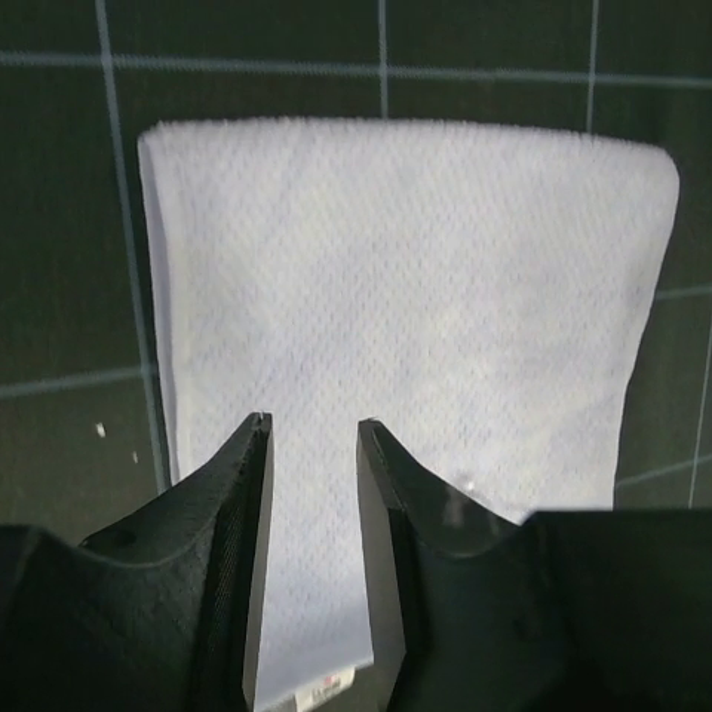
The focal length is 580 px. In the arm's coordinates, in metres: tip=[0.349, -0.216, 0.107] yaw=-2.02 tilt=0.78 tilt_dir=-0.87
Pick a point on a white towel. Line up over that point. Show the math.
White towel: at (439, 281)
Spot straight below the gripper: (232, 368)
Gap right in the image ~ 0.093 m
Gap up in the image ~ 0.033 m
Image right, in the arm's axes = (cos(yaw), sin(yaw)) = (cos(-2.02), sin(-2.02)) = (-0.434, -0.901)
Image up, in the arm's axes = (-sin(yaw), cos(yaw)) = (0.901, -0.434)
Move = gap right * image right + gap up * image up = 0.093 * (-0.434, -0.901) + 0.033 * (0.901, -0.434) = (-0.011, -0.098) m
Goal = tip + move = (0.349, -0.216) + (-0.011, -0.098) = (0.338, -0.314) m
Distance to move = sqrt((-0.011)**2 + (-0.098)**2) = 0.099 m
Already lined up (within 0.02 m)? 0.099 >= 0.02, so no
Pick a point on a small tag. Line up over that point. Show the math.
Small tag: at (331, 689)
Spot straight below the gripper: (232, 368)
Gap right in the image ~ 0.046 m
Gap up in the image ~ -0.164 m
Image right, in the arm's axes = (cos(yaw), sin(yaw)) = (cos(-2.02), sin(-2.02)) = (-0.434, -0.901)
Image up, in the arm's axes = (-sin(yaw), cos(yaw)) = (0.901, -0.434)
Move = gap right * image right + gap up * image up = 0.046 * (-0.434, -0.901) + (-0.164) * (0.901, -0.434) = (-0.168, 0.030) m
Goal = tip + move = (0.349, -0.216) + (-0.168, 0.030) = (0.181, -0.186) m
Distance to move = sqrt((-0.168)**2 + 0.030**2) = 0.171 m
Already lined up (within 0.02 m)? 0.171 >= 0.02, so no
